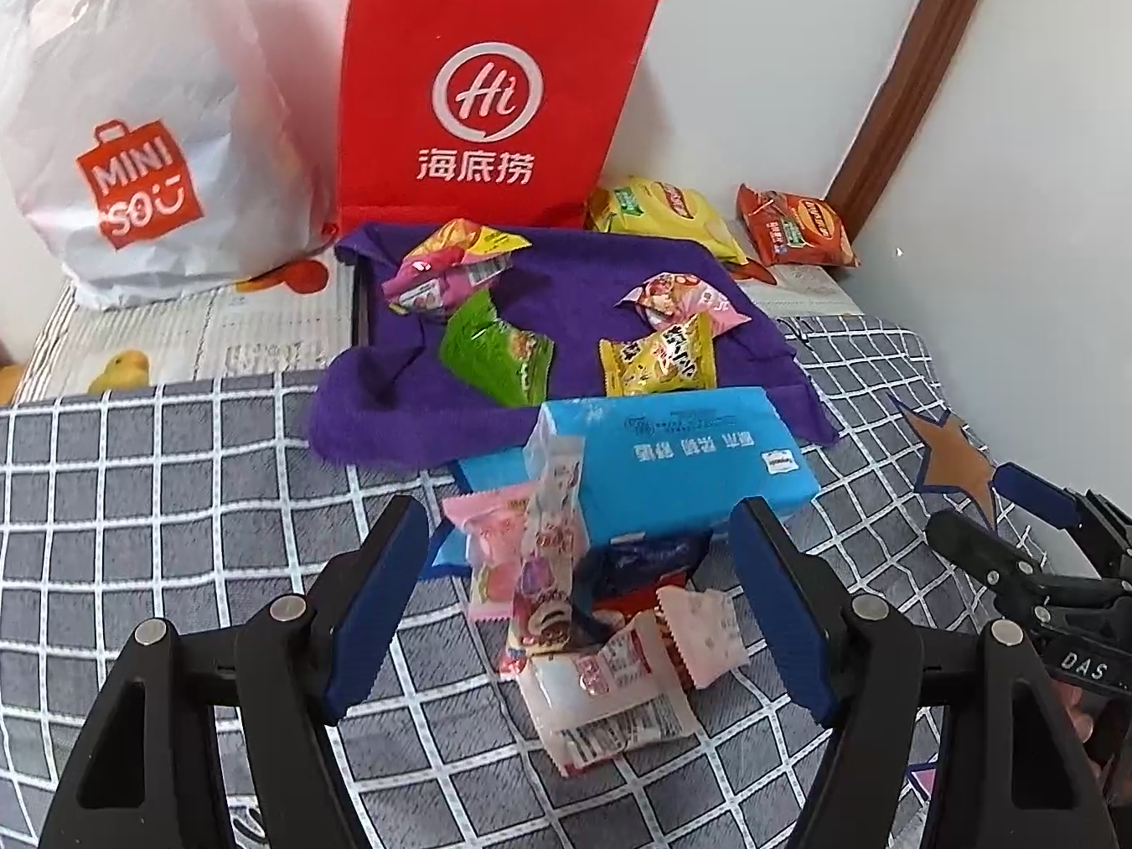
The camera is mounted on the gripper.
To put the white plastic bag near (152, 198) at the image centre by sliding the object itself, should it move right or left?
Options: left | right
right
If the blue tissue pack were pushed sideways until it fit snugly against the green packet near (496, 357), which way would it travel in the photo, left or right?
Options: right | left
left
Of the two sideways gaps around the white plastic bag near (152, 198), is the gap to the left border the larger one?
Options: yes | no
no
